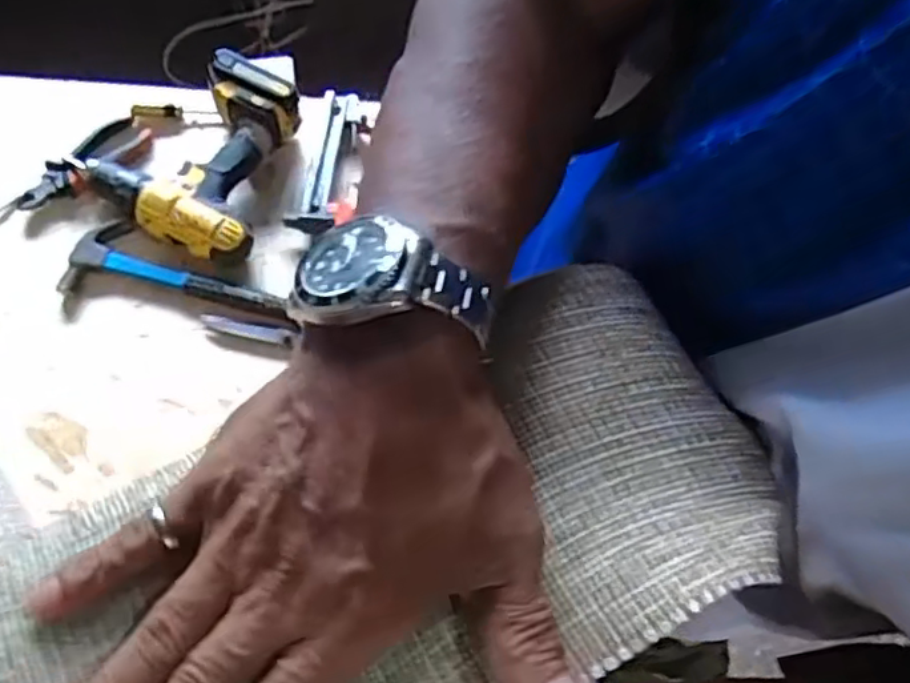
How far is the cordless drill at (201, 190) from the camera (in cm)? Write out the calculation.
Endpoints: (236, 52), (151, 236)
Physical span ≈ 22.8 cm
Span in the image = √((236 − 151)² + (236 − 52)²) = 203 px
Focal length ≈ 780 px
Distance from the camera = focal length × physical span ÷ span in the image = 780 × 22.8 ÷ 203 = 87.6 cm
